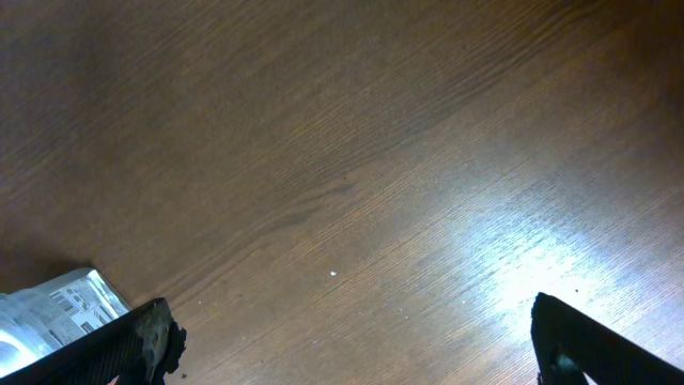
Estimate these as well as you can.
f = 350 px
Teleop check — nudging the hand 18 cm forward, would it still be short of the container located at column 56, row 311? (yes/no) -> No.
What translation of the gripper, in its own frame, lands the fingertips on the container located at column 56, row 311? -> 21.2 cm left, 11.7 cm down, 12.3 cm forward.
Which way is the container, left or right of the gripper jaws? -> left
